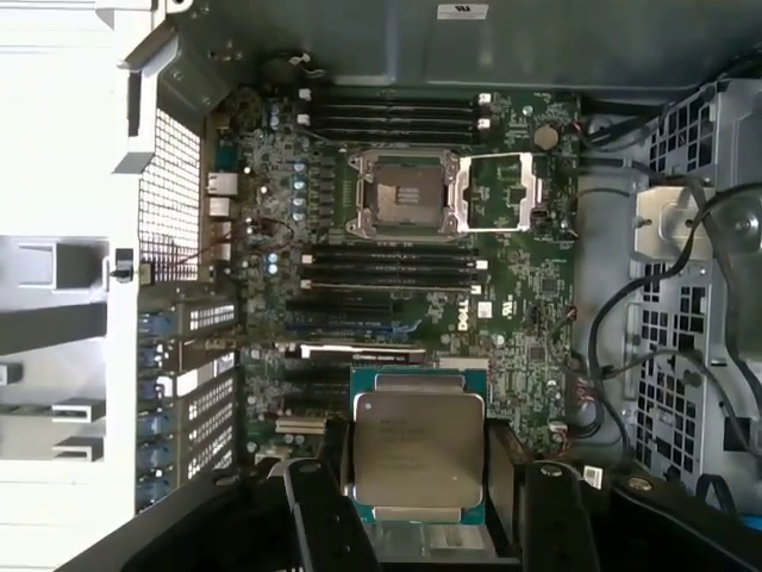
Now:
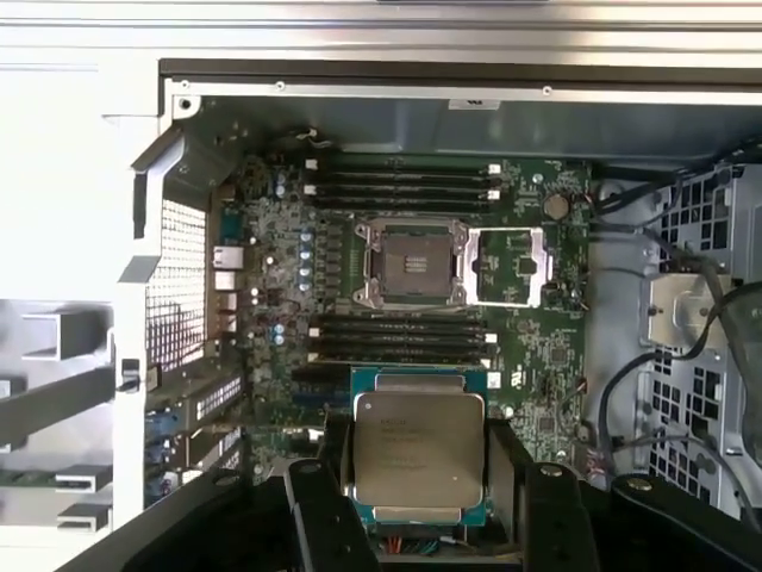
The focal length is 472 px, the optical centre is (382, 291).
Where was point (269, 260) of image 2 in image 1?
[263, 189]
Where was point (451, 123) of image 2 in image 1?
[441, 46]
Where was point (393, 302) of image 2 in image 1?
[385, 232]
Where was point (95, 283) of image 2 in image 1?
[91, 215]
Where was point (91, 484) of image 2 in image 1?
[86, 414]
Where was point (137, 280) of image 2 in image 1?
[131, 171]
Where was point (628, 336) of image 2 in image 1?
[616, 268]
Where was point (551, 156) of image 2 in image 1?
[541, 88]
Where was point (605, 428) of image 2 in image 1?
[595, 359]
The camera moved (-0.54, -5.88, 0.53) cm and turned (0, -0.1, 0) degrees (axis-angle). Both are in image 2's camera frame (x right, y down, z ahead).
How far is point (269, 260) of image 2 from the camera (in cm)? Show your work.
In image 1: (263, 189)
Lens distortion: small
Corrected for the turn = (263, 189) rotated by (0, 0.1, 0) degrees = (264, 189)
Disparity in y = 189 - 260 = -71 px
Pixels from centre = 189 - 291 = -102 px
Depth = (focal length · move down - pixels from centre · move ahead) / disparity = (472 · (-5.88) - (-102) · 0.53) / (-71) = (-2775.36 - (-54.06)) / (-71) = -2721.3 / (-71) = 38.3 cm
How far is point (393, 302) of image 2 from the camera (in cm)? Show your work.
In image 1: (385, 232)
Lens distortion: small
Corrected for the turn = (385, 232) rotated by (0, 0.1, 0) degrees = (386, 232)
Disparity in y = 232 - 302 = -70 px
Pixels from centre = 232 - 291 = -59 px
Depth = (focal length · move down - pixels from centre · move ahead) / disparity = (472 · (-5.88) - (-59) · 0.53) / (-70) = (-2775.36 - (-31.27)) / (-70) = -2744.09 / (-70) = 39.2 cm
